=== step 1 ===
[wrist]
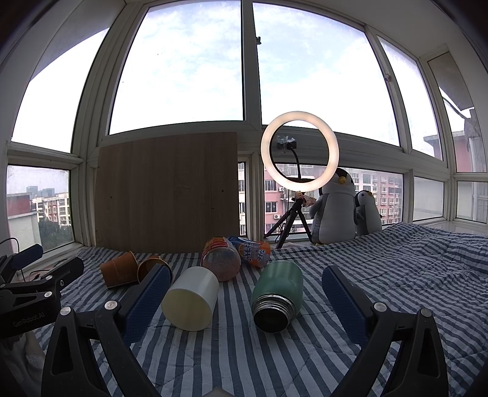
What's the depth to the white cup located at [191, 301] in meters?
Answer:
0.219
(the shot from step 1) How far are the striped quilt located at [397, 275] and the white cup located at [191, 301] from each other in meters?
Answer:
0.435
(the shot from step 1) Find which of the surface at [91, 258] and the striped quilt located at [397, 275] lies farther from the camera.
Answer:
surface at [91, 258]
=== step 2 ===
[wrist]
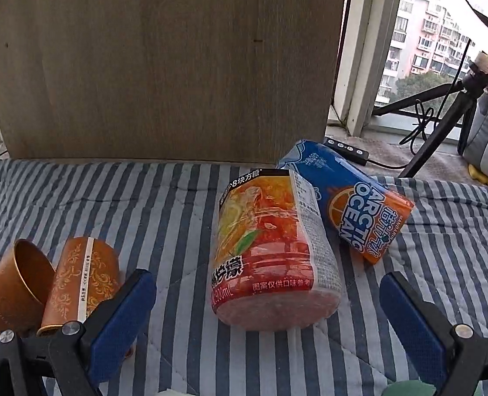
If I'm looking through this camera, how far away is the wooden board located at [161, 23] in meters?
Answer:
0.236
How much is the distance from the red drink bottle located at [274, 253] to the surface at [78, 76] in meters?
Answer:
0.330
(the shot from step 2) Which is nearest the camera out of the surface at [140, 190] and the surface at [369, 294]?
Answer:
surface at [369, 294]
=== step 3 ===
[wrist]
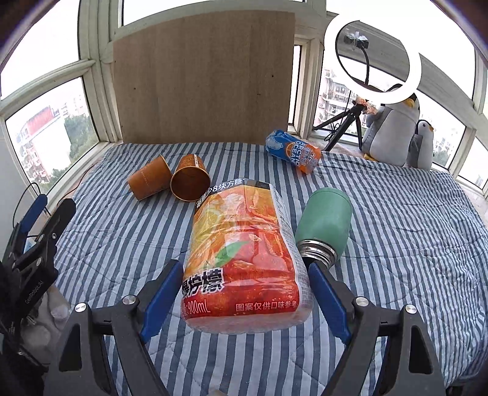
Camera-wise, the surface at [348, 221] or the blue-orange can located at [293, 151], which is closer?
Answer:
surface at [348, 221]
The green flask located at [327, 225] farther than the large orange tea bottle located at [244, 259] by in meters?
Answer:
0.133
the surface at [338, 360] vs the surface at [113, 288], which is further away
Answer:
surface at [113, 288]
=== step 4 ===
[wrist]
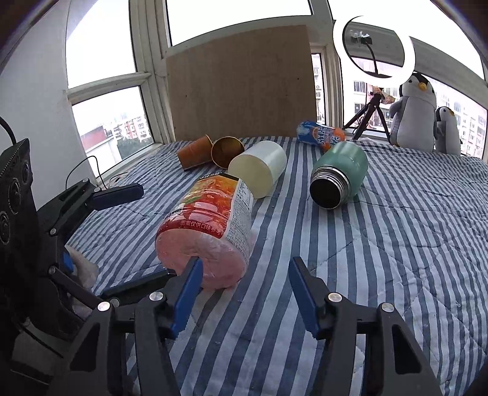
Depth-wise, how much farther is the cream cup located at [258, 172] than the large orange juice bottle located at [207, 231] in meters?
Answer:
0.139
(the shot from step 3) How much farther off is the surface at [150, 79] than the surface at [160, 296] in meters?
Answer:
0.324
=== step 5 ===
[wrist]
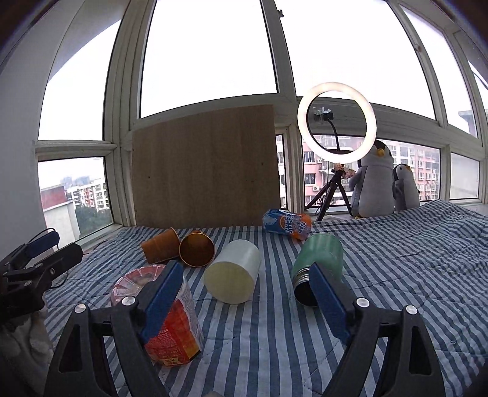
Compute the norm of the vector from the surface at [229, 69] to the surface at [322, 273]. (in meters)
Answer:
0.778
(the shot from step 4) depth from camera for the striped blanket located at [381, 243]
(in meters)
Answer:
0.178
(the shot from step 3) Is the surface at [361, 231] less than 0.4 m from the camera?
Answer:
yes
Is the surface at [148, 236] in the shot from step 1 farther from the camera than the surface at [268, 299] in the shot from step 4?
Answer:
yes
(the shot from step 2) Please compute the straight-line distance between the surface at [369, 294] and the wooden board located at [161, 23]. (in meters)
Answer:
0.339
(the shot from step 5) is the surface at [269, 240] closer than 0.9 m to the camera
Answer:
yes
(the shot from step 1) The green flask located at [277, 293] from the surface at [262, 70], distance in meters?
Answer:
0.818
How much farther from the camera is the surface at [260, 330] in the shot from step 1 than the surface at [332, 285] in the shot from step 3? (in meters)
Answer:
0.146
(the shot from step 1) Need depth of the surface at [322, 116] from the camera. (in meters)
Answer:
0.693
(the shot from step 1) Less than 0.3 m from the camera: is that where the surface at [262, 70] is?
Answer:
no
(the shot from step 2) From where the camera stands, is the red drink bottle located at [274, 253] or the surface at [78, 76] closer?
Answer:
red drink bottle located at [274, 253]
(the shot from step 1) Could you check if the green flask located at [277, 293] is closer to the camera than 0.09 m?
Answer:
no
